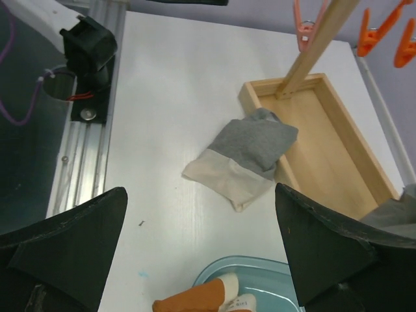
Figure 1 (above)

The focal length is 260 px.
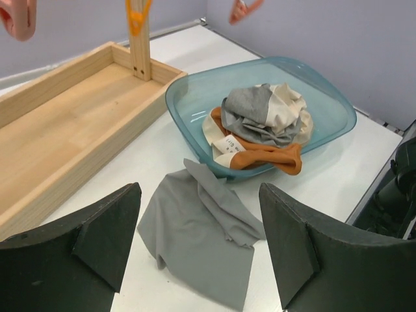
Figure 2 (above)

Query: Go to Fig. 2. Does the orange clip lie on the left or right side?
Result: left
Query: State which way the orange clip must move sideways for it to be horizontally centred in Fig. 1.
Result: left
